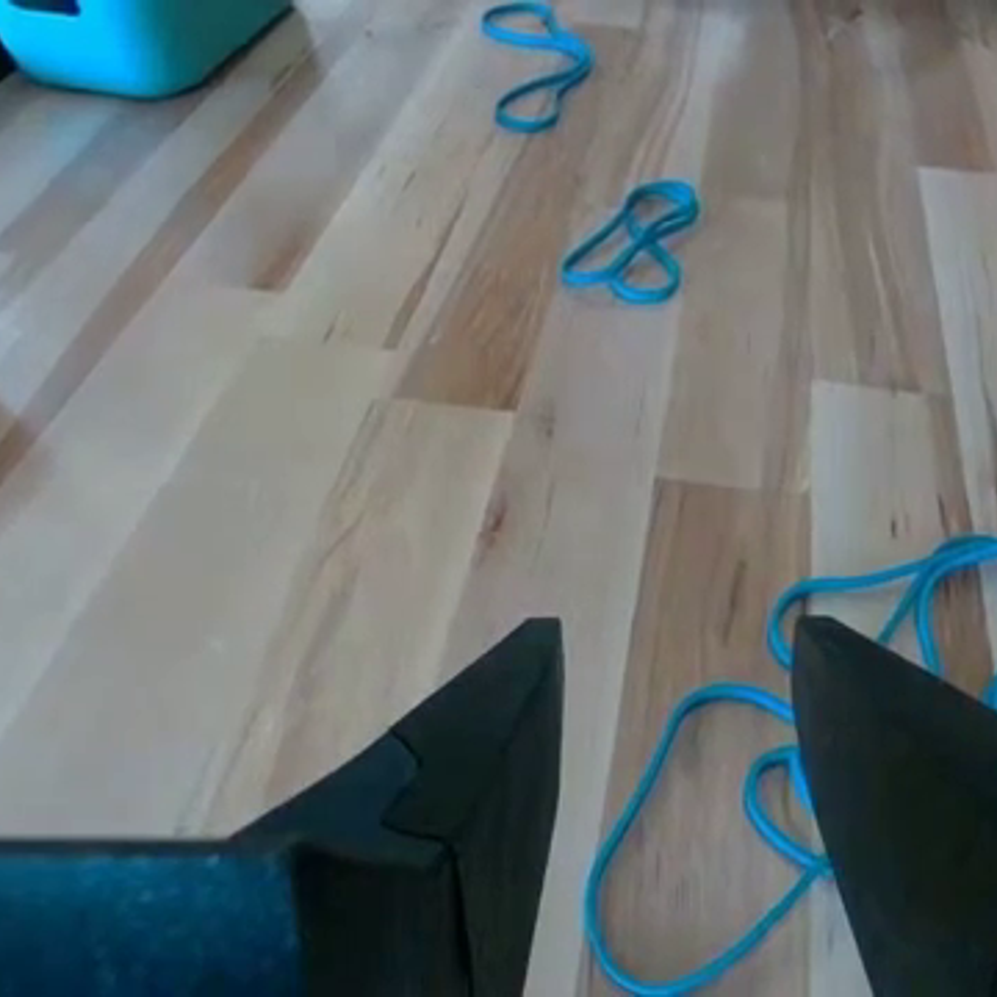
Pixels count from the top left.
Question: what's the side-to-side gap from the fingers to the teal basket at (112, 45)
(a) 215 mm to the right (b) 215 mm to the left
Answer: b

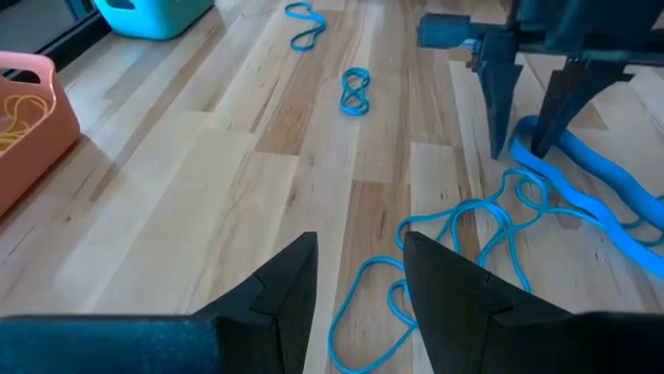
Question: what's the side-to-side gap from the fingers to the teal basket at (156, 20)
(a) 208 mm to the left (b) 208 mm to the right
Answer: a

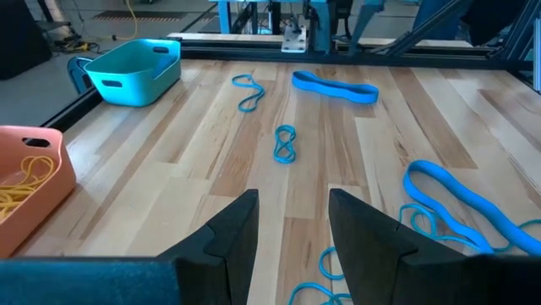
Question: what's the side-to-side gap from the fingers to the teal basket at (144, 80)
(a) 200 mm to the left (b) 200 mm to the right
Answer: a

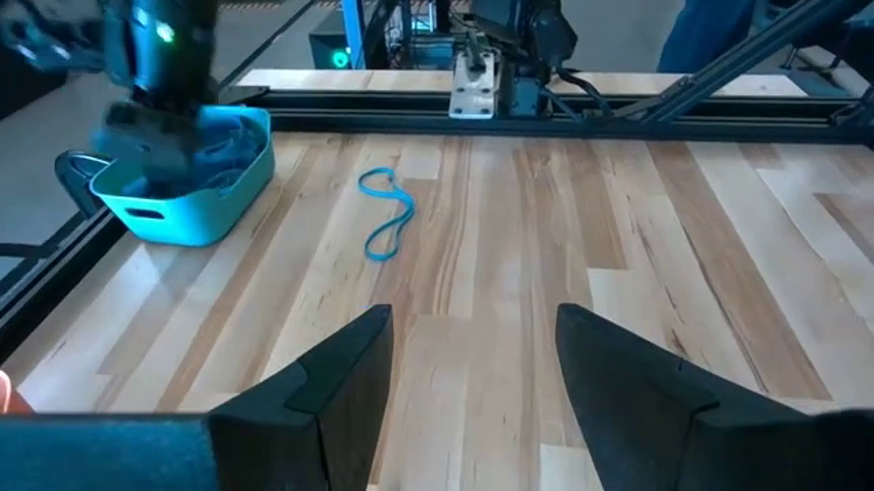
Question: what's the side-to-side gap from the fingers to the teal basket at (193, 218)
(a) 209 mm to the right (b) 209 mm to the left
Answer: b

